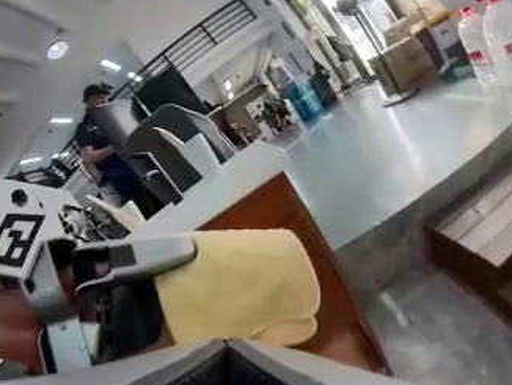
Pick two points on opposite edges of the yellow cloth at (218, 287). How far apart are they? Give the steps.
Actual size ≈ 14.8 cm
Opposite edges: (157, 287), (318, 287)
Size in pixels = 318 - 157 = 161 px
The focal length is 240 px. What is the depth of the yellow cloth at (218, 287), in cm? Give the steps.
Distance = focal length · actual size / size in pixels = 240 · 14.8 / 161 = 22.1 cm
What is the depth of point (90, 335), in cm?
16.1
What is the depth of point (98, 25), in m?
4.371
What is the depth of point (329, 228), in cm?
97.5
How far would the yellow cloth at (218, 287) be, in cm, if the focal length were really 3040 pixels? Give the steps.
Distance = focal length · actual size / size in pixels = 3040 · 14.8 / 161 = 279.5 cm
